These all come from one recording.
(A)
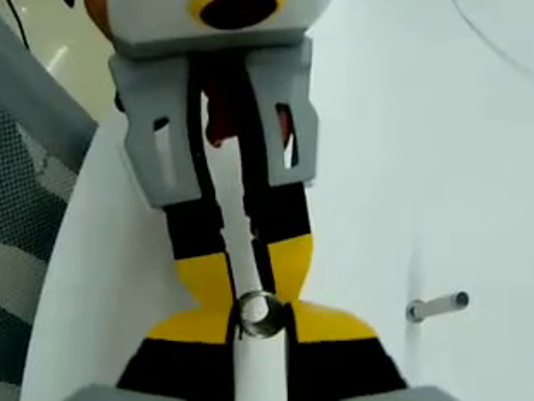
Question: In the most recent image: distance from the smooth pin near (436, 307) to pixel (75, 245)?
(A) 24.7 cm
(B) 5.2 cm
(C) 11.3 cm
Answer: A

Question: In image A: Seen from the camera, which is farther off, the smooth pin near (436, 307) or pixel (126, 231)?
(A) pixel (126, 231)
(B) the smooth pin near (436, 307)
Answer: A

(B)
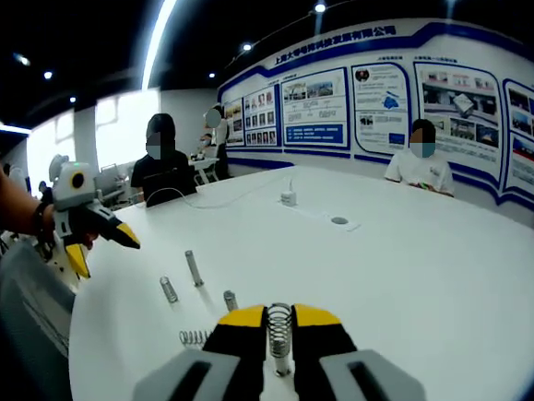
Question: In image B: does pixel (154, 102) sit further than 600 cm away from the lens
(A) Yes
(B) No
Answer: B

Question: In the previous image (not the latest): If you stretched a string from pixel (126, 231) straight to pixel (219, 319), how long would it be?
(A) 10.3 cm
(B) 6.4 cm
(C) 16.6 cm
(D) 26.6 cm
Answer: C

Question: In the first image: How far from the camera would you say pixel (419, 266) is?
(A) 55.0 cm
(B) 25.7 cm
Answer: B

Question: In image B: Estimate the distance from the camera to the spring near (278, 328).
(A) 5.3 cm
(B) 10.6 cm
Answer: B

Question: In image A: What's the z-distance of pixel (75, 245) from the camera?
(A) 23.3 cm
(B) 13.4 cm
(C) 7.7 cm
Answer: A

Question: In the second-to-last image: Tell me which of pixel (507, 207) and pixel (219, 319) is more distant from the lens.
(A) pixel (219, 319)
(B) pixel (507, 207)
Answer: B

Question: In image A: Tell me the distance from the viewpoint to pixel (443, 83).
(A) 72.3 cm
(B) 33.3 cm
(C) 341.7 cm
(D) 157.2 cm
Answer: B

